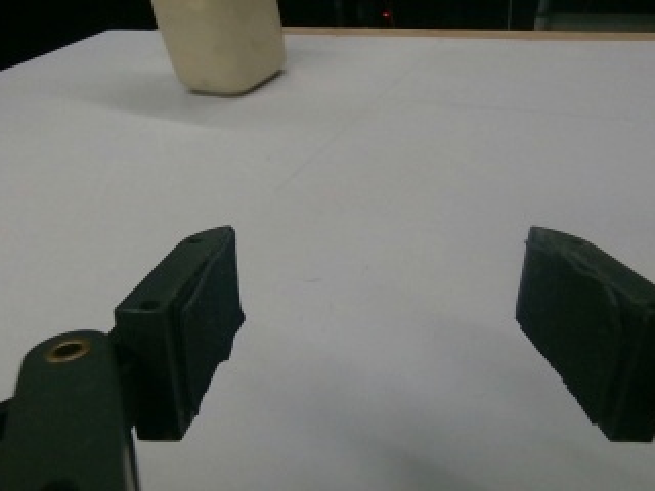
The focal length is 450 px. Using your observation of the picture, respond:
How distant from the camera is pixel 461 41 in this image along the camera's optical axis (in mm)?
408

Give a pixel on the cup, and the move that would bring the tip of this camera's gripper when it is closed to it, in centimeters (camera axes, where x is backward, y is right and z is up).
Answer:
(217,39), offset (-22.9, -9.6, 16.3)

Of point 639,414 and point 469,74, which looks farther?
point 469,74

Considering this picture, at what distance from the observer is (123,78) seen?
45.8 centimetres

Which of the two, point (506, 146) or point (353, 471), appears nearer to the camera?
point (353, 471)

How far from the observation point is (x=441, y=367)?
15.0cm

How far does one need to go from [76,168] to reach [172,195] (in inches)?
3.79

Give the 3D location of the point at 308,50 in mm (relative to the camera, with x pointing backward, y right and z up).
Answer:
(-450, -19, 198)

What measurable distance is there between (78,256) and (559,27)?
1649 mm

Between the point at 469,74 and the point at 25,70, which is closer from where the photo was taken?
the point at 469,74

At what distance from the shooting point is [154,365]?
7.0 cm

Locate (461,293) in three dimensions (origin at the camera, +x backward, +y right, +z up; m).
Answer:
(-0.173, 0.053, -0.019)

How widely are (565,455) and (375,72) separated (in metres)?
0.327

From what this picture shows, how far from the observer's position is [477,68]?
1.144 feet

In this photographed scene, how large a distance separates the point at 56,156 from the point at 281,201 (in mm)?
200

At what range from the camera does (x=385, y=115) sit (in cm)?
30.7

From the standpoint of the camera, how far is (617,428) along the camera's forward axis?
2.84 inches

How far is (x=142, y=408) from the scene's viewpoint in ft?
0.238
